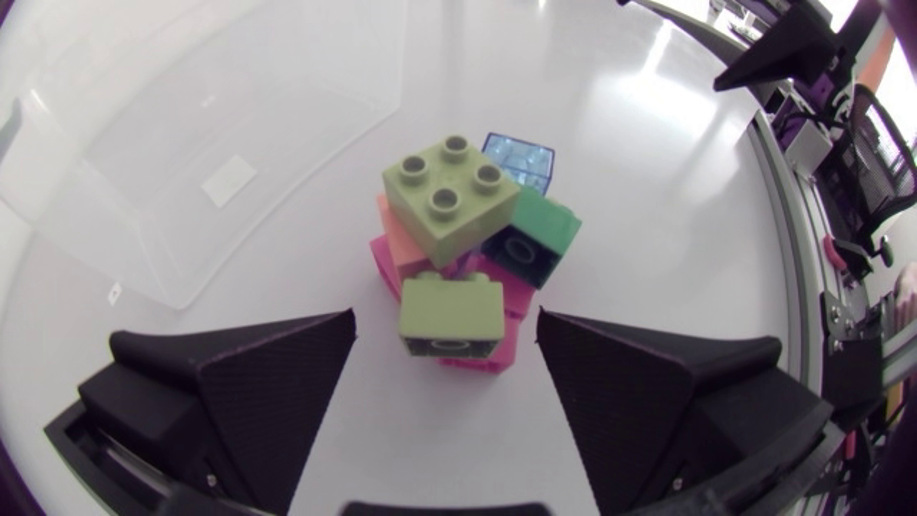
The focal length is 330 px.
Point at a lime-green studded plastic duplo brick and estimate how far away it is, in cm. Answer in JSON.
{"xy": [450, 191], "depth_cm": 9.0}
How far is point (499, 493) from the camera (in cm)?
11.2
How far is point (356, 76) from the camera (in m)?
0.277
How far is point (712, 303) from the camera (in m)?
0.159
